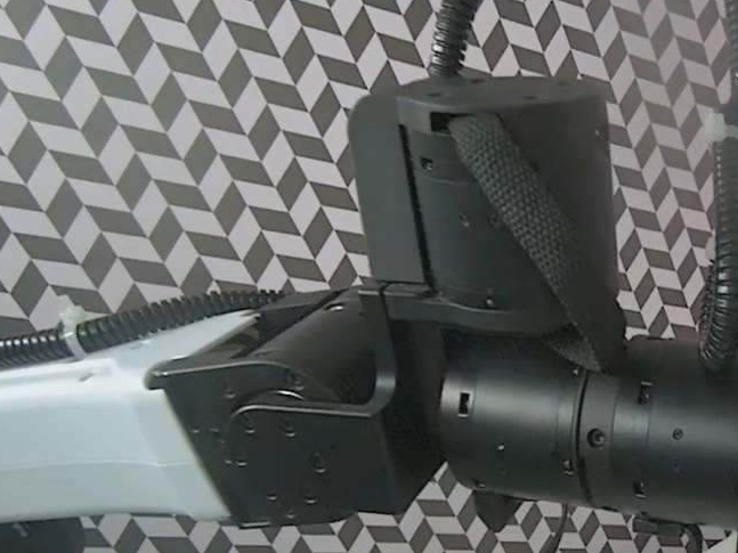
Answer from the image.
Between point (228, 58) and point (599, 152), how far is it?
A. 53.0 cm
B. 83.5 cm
A
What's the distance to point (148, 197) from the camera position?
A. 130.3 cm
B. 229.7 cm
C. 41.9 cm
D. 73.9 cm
D
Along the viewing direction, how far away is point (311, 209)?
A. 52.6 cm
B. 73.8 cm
B
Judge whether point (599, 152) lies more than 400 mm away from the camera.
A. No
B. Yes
A
